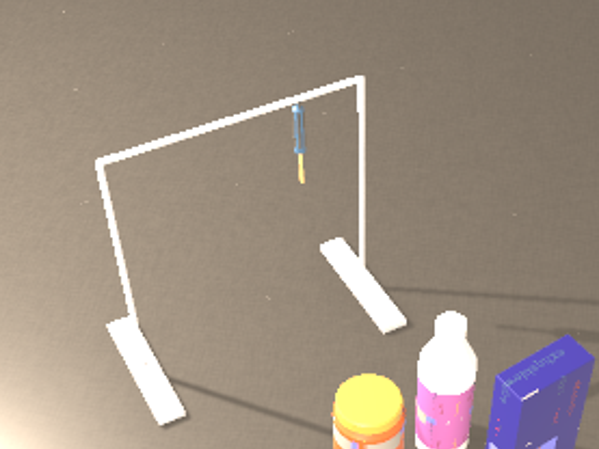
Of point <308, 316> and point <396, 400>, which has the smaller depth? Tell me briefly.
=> Should be point <396, 400>.
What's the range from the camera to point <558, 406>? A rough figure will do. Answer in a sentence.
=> The depth is 1037 mm.
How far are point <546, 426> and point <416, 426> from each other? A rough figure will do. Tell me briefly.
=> Straight line: 152 mm.
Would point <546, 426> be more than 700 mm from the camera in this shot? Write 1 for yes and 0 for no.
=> 1
